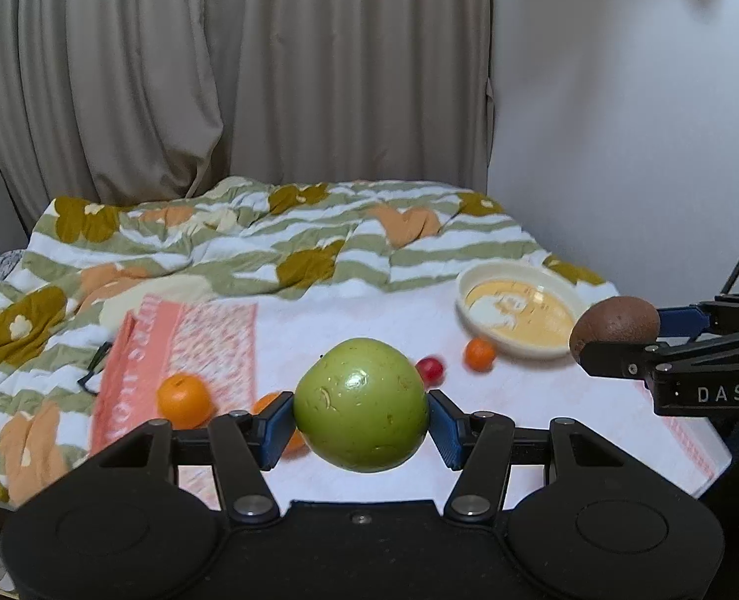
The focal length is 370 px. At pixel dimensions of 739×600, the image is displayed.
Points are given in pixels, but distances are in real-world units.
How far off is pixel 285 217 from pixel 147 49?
844 millimetres

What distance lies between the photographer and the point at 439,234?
1.071 metres

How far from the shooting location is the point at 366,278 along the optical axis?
0.799 meters

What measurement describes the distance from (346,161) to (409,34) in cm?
61.4

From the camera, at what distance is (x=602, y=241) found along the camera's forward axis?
0.948 metres

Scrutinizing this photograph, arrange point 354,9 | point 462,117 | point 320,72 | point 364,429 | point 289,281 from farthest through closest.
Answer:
point 462,117 → point 320,72 → point 354,9 → point 289,281 → point 364,429

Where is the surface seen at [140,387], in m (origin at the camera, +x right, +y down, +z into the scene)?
(-0.265, 0.099, 0.360)

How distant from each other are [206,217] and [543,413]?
3.544ft

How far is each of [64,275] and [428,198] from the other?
1.215 m

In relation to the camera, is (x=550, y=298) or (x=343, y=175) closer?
(x=550, y=298)

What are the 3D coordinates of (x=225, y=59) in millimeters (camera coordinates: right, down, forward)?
(-526, -902, 1082)

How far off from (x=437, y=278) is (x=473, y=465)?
0.842 m

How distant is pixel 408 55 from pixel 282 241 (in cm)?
93.2

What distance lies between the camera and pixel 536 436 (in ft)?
0.315

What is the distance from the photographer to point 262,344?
42.9 centimetres

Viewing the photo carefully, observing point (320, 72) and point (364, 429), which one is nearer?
point (364, 429)

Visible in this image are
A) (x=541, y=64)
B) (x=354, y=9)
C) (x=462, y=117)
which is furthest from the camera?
(x=462, y=117)

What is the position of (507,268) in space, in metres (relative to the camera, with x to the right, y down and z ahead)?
(0.212, -0.050, 0.541)

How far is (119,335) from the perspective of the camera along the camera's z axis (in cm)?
38.5

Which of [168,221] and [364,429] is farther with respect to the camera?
[168,221]

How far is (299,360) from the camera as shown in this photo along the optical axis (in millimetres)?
411

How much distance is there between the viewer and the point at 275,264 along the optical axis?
0.889 m

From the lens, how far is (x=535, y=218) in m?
1.255
